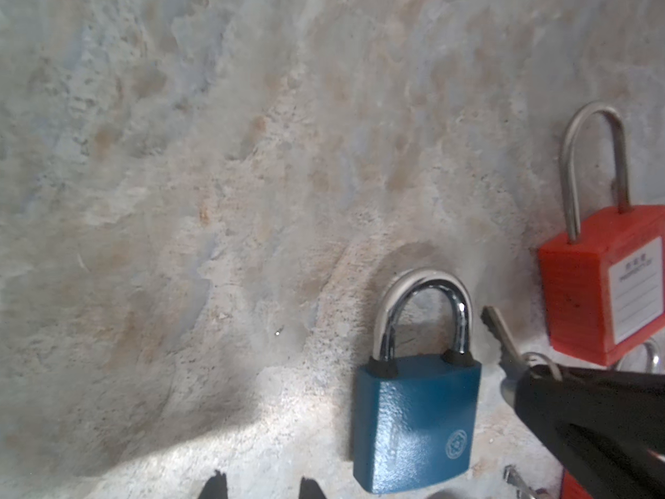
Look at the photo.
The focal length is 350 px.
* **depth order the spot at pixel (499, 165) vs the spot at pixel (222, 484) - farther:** The spot at pixel (499, 165).
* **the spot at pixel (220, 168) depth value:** 9.7 cm.
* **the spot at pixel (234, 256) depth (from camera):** 10.1 cm.
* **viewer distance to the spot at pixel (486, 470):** 16.2 cm.
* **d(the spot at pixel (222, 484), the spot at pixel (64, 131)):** 9.0 cm.
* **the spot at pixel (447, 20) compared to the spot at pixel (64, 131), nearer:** The spot at pixel (64, 131).
